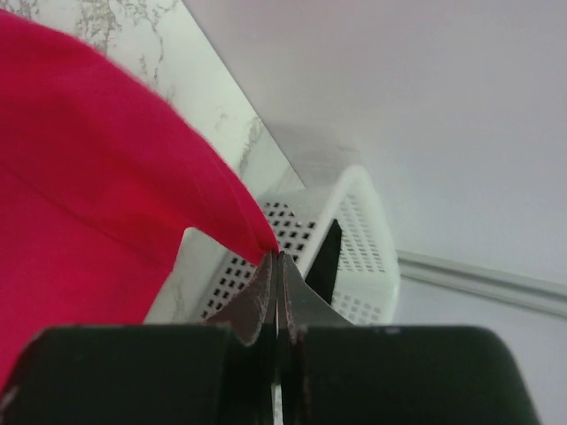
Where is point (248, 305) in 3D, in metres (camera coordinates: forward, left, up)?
(0.089, 0.009, -0.024)

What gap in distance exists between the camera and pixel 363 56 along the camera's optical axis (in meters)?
0.229

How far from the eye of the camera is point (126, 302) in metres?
0.254

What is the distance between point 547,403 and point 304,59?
0.402m

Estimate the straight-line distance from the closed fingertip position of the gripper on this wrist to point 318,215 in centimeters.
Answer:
12.4

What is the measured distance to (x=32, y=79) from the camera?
192 mm

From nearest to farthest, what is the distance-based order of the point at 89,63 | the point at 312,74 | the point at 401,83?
the point at 89,63 → the point at 401,83 → the point at 312,74

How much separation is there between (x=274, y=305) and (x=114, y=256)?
19.4 centimetres

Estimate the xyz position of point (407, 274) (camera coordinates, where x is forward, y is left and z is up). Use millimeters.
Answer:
(462, -167, -81)

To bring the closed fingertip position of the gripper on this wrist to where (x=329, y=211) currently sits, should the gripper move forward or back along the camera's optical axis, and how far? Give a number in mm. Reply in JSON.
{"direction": "forward", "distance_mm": 115}

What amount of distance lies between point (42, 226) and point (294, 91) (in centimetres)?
20.8

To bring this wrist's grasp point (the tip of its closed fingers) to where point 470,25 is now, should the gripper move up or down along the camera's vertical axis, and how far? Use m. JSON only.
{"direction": "up", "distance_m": 0.121}

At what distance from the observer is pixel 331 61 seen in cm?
24.4

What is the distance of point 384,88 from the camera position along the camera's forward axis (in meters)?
0.244

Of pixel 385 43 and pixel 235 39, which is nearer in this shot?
pixel 385 43

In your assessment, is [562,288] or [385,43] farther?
[562,288]

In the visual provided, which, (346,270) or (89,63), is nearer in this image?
(89,63)

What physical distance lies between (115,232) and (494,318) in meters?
0.413

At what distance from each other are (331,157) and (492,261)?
218 millimetres

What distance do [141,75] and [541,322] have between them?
1.516 ft

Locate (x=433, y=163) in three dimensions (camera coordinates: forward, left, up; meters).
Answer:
(0.288, -0.127, 0.042)

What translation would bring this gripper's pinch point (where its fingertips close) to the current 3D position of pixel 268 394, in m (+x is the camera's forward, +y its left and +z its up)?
(-0.085, 0.000, -0.013)

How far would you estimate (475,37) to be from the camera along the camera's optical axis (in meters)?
0.187

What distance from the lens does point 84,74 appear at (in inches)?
8.01

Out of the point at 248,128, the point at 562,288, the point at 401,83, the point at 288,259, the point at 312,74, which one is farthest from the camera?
the point at 562,288

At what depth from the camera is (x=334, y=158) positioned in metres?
0.349

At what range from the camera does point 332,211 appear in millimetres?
267
